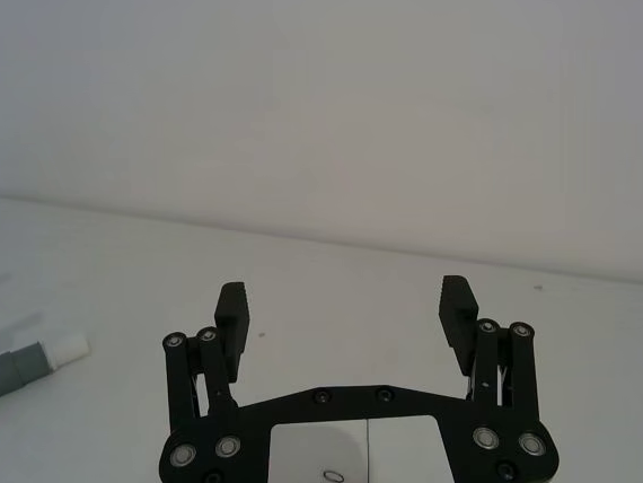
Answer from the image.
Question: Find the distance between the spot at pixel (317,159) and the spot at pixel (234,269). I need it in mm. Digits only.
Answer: 153

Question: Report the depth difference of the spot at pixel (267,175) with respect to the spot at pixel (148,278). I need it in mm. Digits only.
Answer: 89

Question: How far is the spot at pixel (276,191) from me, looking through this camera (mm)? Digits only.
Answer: 528

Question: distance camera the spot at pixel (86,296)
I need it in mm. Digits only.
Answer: 403

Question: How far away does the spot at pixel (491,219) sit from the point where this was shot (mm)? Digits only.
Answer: 485

